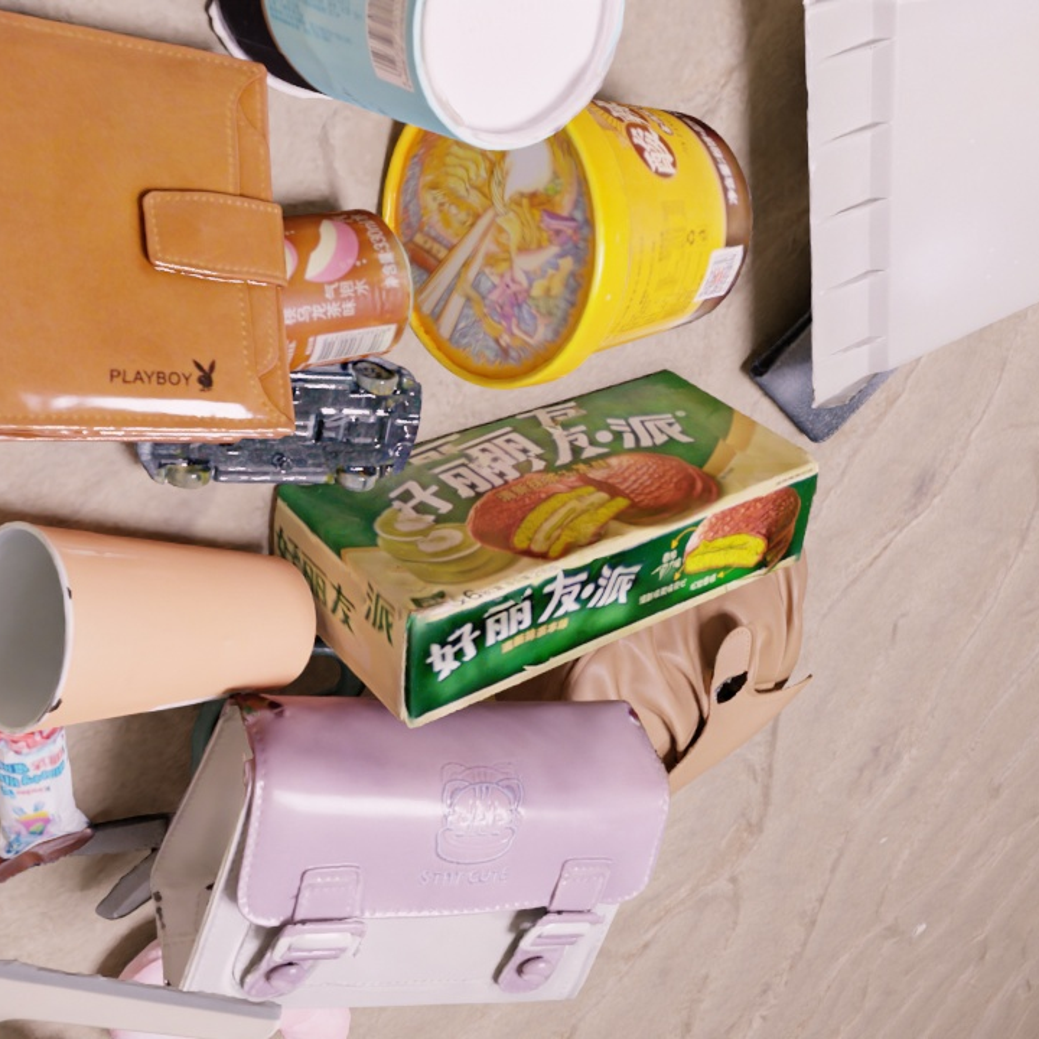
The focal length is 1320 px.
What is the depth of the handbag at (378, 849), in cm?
59.1
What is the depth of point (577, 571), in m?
0.589
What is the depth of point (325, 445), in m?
0.523
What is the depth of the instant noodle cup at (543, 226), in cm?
54.1
